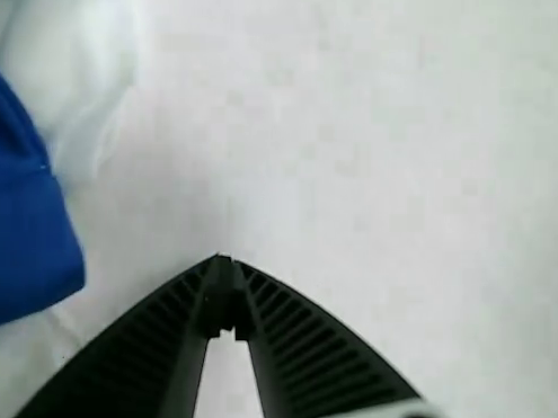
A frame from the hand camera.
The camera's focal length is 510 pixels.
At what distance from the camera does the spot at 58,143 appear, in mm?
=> 125mm
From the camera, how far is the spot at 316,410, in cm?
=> 8.5cm
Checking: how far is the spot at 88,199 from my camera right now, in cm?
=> 13.9cm
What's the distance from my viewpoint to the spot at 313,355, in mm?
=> 98mm
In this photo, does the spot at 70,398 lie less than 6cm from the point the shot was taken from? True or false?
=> false
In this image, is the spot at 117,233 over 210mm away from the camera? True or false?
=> false
